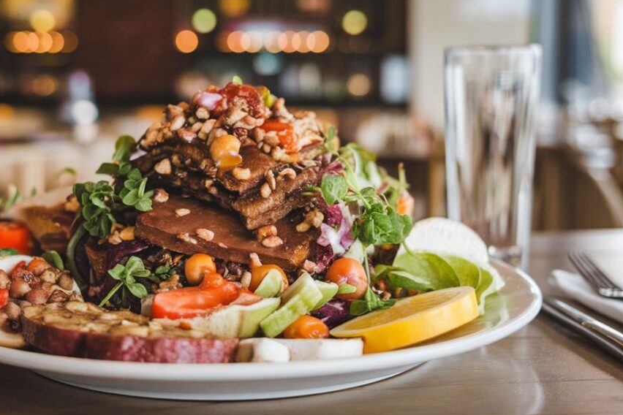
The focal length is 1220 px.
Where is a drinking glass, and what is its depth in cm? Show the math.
Pixel: (491, 142)
Edges: (488, 48), (495, 256)
Size in the image = √((495 − 488)² + (256 − 48)²) = 208 px
Actual size ≈ 13.0 cm
Distance from the camera = focal length × actual size ÷ size in the image = 1220 × 13.0 ÷ 208 = 76.2 cm
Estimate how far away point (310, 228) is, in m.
0.592
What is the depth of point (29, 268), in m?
0.584
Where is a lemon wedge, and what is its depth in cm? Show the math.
Pixel: (412, 319)
Edges: (333, 337), (476, 302)
Size in the image = √((476 − 333)² + (337 − 302)²) = 147 px
Actual size ≈ 6.5 cm
Distance from the camera = focal length × actual size ÷ size in the image = 1220 × 6.5 ÷ 147 = 53.9 cm
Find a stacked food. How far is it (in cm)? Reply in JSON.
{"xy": [229, 250], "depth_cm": 57.7}
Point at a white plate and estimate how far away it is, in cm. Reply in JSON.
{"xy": [247, 376], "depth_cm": 48.8}
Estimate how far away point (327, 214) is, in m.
0.592
